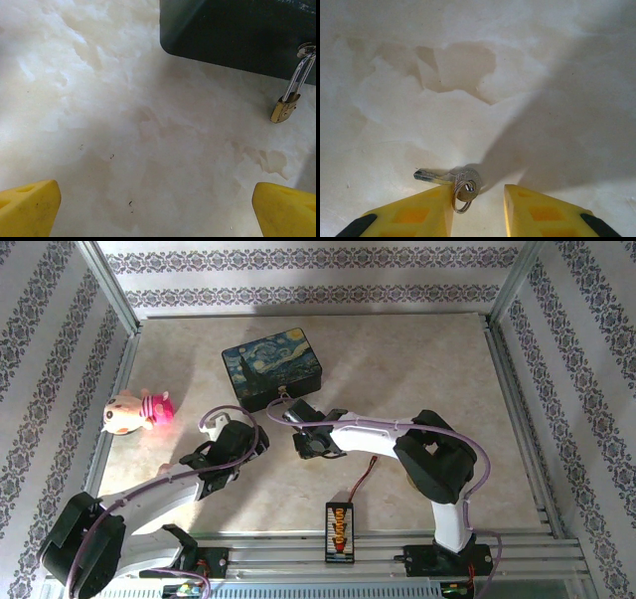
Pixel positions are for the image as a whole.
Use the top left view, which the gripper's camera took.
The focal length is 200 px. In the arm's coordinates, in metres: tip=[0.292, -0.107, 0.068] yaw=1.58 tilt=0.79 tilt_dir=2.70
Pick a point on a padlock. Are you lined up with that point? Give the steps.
Padlock: at (284, 109)
Spot straight below the gripper: (125, 182)
Error right in the picture ≈ 0.154 m
Error up in the picture ≈ 0.069 m
Picture right, in the arm's axes = (cos(yaw), sin(yaw)) = (cos(1.58), sin(1.58)) = (-0.009, 1.000)
Picture up, in the arm's axes = (-sin(yaw), cos(yaw)) = (-1.000, -0.009)
Move = error right · picture right + error up · picture up = 0.154 · (-0.009, 1.000) + 0.069 · (-1.000, -0.009) = (-0.070, 0.153) m
Goal = tip + move = (0.292, -0.107) + (-0.070, 0.153) = (0.222, 0.046) m
Distance to move = √((-0.070)² + 0.153²) = 0.168 m
Lined up (within 0.02 m)? 0.168 ≥ 0.02, so no
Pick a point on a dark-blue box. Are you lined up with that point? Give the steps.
Dark-blue box: at (237, 29)
Spot straight below the gripper: (125, 182)
Error right in the picture ≈ 0.065 m
Error up in the picture ≈ 0.112 m
Picture right, in the arm's axes = (cos(yaw), sin(yaw)) = (cos(1.58), sin(1.58)) = (-0.009, 1.000)
Picture up, in the arm's axes = (-sin(yaw), cos(yaw)) = (-1.000, -0.009)
Move = error right · picture right + error up · picture up = 0.065 · (-0.009, 1.000) + 0.112 · (-1.000, -0.009) = (-0.113, 0.064) m
Goal = tip + move = (0.292, -0.107) + (-0.113, 0.064) = (0.179, -0.043) m
Distance to move = √((-0.113)² + 0.064²) = 0.130 m
Lined up (within 0.02 m)? 0.130 ≥ 0.02, so no
